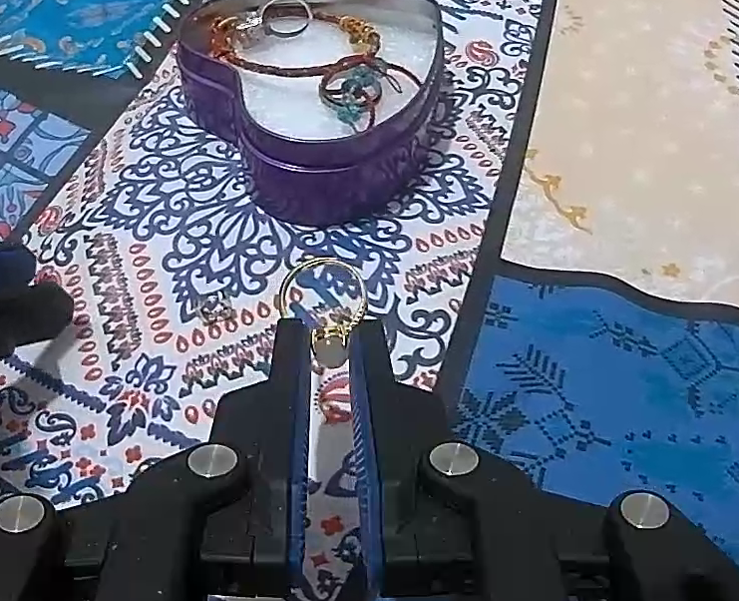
The camera sees the small charm located at [325, 295] at a depth of 0.180 meters.
Along the camera's viewing axis, the patchwork bedspread located at [687, 148] is 0.220 meters out.
The depth at point [678, 124] is 0.226 meters.
The nearer to the camera, of point [646, 164] and point [611, 404], is point [611, 404].
The direct distance between the small charm located at [325, 295] and the patchwork bedspread located at [687, 148] works out to 0.157 meters.
The camera sees point [544, 388] at a depth of 0.157 meters.
Point [659, 58] lies at roughly 0.248 meters from the camera.
